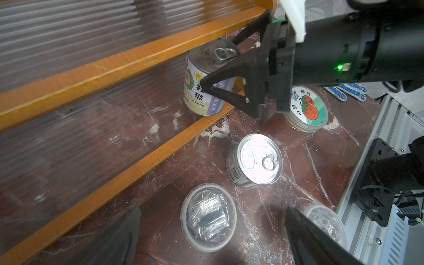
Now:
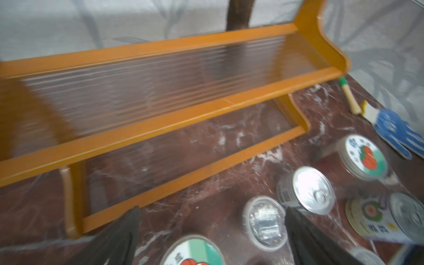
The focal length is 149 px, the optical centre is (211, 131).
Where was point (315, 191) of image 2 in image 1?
[262, 159]
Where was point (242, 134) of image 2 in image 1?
[179, 113]
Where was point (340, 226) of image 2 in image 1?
[295, 185]
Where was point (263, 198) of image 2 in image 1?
[203, 187]
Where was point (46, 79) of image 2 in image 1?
out of view
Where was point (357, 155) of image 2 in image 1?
[299, 108]
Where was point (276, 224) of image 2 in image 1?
[223, 214]
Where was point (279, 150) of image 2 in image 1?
[225, 122]
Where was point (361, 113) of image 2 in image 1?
hidden
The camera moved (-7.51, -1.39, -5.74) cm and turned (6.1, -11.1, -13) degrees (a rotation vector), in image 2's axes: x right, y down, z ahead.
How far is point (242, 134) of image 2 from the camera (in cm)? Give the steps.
Same point in image 1: (179, 113)
Lens distortion: small
Corrected for the turn = (179, 113) rotated by (-6.1, 11.1, 13) degrees = (211, 126)
Disparity in x = 211 - 242 = -31 px
Pixels from centre = 211 - 211 = 0 px
Depth = (focal length * move right - pixels from centre * move ahead) / disparity = (149 * (-7.51) - 0 * (-5.74)) / (-31) = (-1118.99 - 0) / (-31) = -1118.99 / (-31) = 36.1 cm
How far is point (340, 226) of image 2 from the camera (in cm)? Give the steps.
Same point in image 1: (295, 185)
Lens distortion: small, but non-square pixels can throw off triangulation
Depth ~ 29.8 cm
